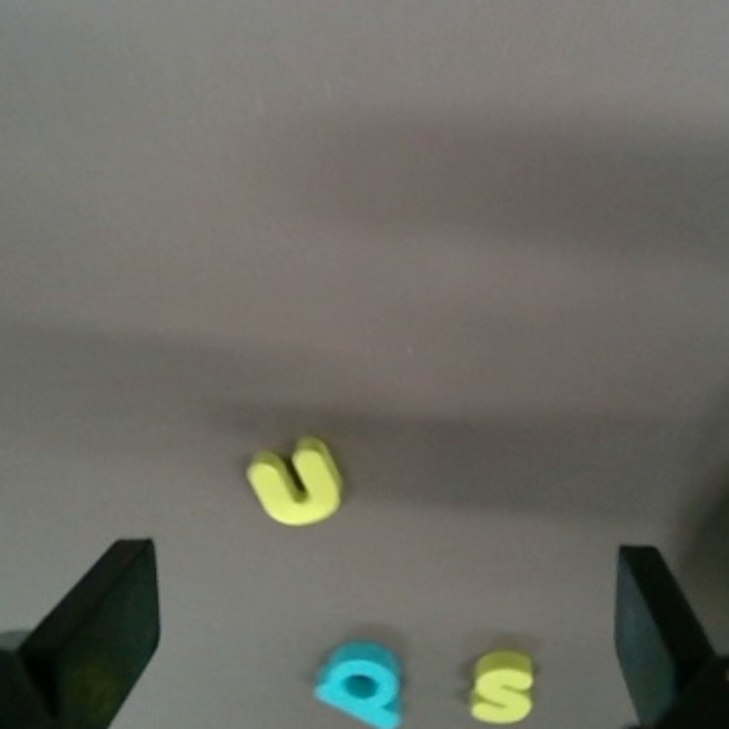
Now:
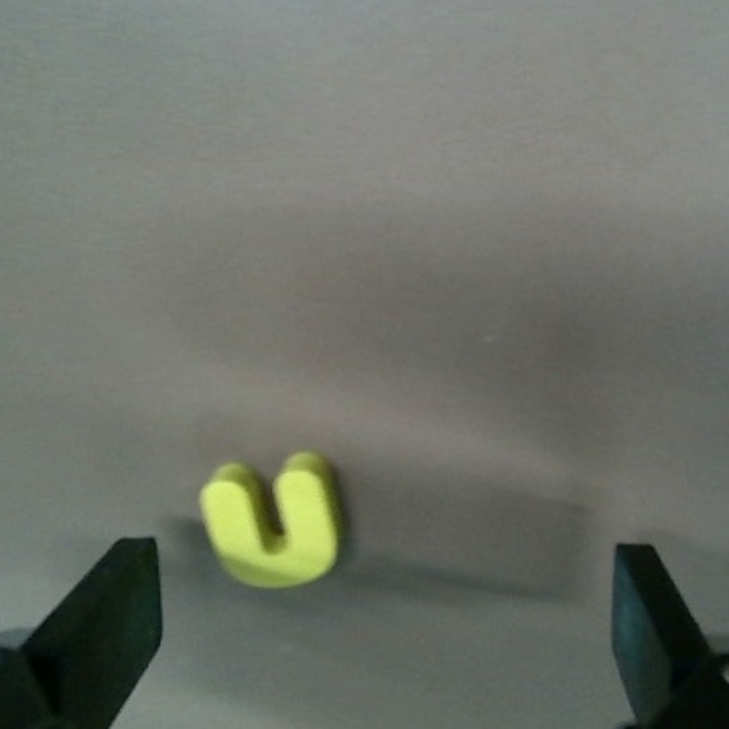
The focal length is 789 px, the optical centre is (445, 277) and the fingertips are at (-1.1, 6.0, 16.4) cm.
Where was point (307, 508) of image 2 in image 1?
[317, 472]
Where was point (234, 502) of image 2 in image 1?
[268, 475]
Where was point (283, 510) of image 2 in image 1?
[301, 475]
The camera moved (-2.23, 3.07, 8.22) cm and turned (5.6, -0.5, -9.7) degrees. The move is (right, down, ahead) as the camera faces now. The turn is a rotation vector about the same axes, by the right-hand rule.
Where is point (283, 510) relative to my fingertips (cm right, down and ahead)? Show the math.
Match in image 1: (301, 475)
Lens distortion: small
With the camera's turn undone = (301, 475) rotated by (-5.6, 0.5, 9.7) degrees = (265, 531)
Disparity in y = 531 - 510 = 21 px
Pixels from centre = 531 - 277 = 254 px
Depth = (focal length · move down - pixels from centre · move ahead) / disparity = (789 · 3.07 - 254 · 8.22) / 21 = (2422.23 - 2087.88) / 21 = 334.35 / 21 = 15.9 cm
Right of the camera = (x - centre x) · depth / focal length = (283 - 445) · 15.9 / 789 = -3.3 cm
Down from the camera = (y - centre y) · depth / focal length = (510 - 277) · 15.9 / 789 = 4.7 cm
Offset = (right, down, depth) - fingertips = (-3.3, 4.7, 15.9) - (-1.1, 6.0, 16.4) = (-2.2, -1.3, -0.5) cm
Between the fingers? maybe
